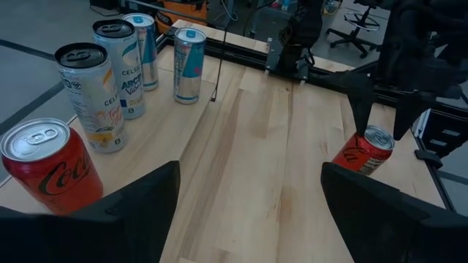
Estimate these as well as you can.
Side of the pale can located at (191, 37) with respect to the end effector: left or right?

left

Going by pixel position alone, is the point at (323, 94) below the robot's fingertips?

no

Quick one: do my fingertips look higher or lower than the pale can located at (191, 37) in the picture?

lower

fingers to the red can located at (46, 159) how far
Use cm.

21 cm

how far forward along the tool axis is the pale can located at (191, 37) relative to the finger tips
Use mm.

324 mm

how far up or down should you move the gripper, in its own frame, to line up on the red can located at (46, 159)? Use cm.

4 cm down

